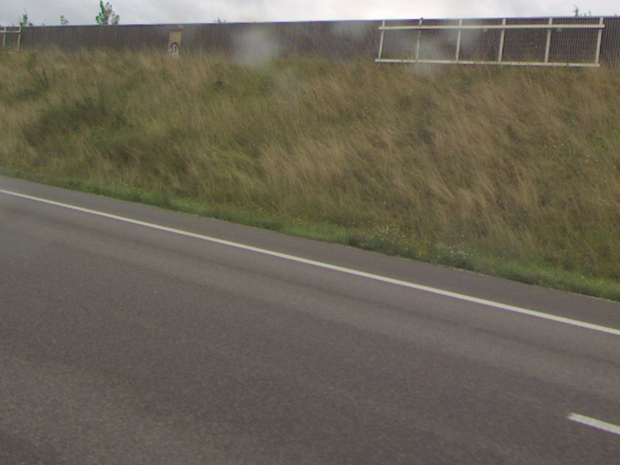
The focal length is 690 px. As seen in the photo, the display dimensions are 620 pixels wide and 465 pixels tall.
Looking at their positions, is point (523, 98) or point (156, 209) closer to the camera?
point (156, 209)

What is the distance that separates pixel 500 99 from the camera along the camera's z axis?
76.6 ft

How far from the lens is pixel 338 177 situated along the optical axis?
72.0ft

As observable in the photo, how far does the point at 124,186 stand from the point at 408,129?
10.5 meters

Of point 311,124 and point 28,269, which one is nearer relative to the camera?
point 28,269

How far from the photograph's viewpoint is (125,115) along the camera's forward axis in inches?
1260

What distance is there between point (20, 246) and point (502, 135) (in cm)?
1519

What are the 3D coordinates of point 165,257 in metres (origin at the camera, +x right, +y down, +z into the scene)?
(-2.00, 0.33, 10.59)

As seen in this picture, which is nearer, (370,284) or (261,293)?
(261,293)

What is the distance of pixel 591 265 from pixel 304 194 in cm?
960

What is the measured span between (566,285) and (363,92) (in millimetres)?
16467

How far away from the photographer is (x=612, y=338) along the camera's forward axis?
7943mm

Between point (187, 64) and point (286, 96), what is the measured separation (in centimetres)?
894

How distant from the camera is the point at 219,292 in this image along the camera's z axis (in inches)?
328

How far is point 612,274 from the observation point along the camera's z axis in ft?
48.1

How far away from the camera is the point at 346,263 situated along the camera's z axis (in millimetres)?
12347

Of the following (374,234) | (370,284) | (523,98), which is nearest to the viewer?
(370,284)

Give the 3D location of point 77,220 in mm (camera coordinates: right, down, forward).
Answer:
(-4262, -246, 14169)

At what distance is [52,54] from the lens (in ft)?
154

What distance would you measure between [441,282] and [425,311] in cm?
294

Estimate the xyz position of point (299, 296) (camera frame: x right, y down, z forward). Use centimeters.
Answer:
(-10, 73, 852)

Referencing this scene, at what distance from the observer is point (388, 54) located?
100 ft

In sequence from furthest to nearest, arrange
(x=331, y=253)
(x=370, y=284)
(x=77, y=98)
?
(x=77, y=98), (x=331, y=253), (x=370, y=284)
